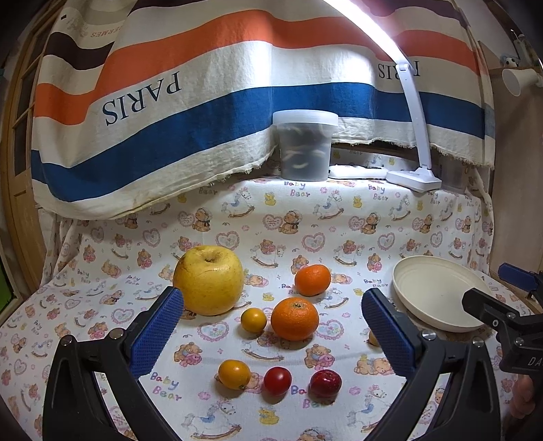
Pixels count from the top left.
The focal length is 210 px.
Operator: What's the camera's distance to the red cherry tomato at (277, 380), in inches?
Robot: 5.3 inches.
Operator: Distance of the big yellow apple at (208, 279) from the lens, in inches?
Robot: 8.3 inches.
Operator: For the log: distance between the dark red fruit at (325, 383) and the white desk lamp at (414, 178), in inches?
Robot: 13.0 inches.
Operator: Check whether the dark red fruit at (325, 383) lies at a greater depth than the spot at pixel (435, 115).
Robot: No.
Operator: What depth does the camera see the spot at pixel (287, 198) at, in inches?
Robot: 11.7 inches.
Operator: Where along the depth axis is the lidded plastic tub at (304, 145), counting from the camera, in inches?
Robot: 11.5 inches.
